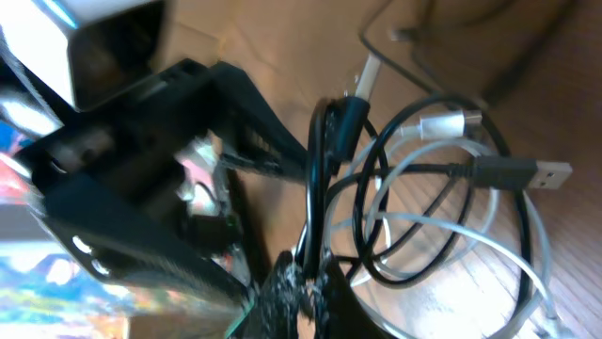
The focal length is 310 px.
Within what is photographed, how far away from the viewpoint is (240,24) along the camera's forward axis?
724 mm

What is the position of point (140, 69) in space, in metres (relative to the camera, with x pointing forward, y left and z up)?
(0.130, 0.068, 0.042)

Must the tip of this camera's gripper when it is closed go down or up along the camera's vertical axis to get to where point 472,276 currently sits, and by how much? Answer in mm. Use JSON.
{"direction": "down", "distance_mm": 32}

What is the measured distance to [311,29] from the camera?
0.419 meters

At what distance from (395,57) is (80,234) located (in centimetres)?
26.7

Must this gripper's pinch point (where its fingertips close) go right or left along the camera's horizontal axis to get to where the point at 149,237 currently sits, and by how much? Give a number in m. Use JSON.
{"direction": "left", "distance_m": 0.054}

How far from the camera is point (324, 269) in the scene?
0.253 feet

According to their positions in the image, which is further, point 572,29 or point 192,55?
point 192,55

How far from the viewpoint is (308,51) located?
0.416 meters

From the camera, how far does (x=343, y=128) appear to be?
0.385 feet

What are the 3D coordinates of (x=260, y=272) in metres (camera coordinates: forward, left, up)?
(0.407, 0.051, -0.139)

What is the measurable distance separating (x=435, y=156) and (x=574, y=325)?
0.119m

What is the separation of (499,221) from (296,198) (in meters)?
0.232

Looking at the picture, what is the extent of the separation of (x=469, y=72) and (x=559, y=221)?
0.363 ft

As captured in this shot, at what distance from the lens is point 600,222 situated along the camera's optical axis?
0.474 feet

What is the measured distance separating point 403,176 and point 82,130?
0.214m

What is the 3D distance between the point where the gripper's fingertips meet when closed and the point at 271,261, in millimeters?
322

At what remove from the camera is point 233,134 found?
180mm

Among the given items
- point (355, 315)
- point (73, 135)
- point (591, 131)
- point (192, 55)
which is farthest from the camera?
point (192, 55)

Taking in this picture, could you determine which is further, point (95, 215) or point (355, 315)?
point (95, 215)

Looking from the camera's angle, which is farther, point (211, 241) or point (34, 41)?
point (211, 241)

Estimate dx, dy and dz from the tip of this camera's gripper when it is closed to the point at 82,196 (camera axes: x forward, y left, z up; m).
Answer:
(0.017, 0.080, 0.024)

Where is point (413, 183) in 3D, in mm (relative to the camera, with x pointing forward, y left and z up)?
(237, -90, -12)

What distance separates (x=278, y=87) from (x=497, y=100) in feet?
1.094

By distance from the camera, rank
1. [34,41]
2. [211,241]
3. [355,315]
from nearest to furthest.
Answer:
[355,315] → [34,41] → [211,241]

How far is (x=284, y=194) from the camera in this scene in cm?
40.5

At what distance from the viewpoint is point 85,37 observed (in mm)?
91
